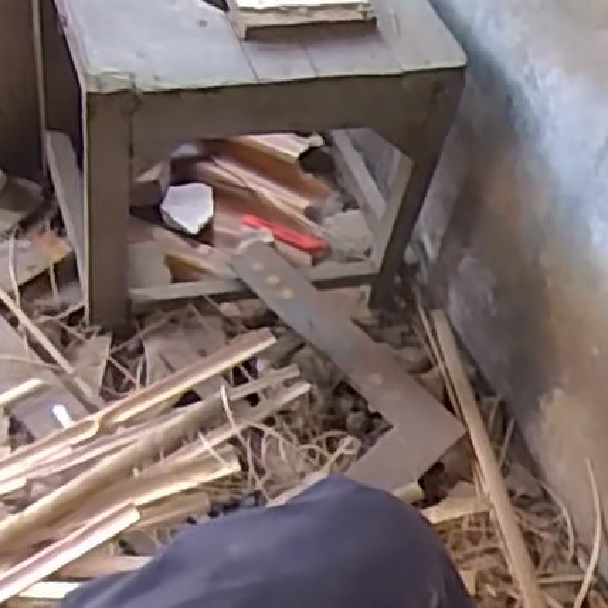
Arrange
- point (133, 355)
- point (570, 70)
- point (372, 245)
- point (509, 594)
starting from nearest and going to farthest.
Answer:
1. point (570, 70)
2. point (509, 594)
3. point (133, 355)
4. point (372, 245)

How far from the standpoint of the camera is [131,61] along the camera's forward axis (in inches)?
40.33

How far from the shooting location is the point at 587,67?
972mm

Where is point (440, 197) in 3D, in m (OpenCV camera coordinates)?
(0.183, -0.143, 1.318)

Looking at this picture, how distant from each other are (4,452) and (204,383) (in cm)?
24.0

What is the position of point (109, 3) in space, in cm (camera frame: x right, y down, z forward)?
(-22.0, -34.0, 110.0)

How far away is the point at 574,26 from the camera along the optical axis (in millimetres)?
963

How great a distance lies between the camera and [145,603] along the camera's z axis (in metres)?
0.576

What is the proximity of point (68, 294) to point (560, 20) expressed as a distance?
70.0 centimetres

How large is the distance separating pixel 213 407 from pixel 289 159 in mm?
496

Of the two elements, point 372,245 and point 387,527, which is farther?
point 372,245

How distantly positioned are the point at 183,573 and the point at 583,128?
64.5cm

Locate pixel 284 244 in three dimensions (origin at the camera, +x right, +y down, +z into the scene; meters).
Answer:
(-0.029, -0.087, 1.441)

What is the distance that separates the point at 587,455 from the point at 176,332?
530 mm

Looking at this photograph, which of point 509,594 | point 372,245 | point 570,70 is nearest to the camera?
point 570,70

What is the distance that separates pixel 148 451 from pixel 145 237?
43.1 centimetres

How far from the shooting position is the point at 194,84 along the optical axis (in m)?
0.993

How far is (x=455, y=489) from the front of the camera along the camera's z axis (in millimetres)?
1200

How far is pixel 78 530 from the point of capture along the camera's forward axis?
1.017 meters

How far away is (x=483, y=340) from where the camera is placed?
1292 mm

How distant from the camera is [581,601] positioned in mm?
1114

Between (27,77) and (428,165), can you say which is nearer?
(428,165)
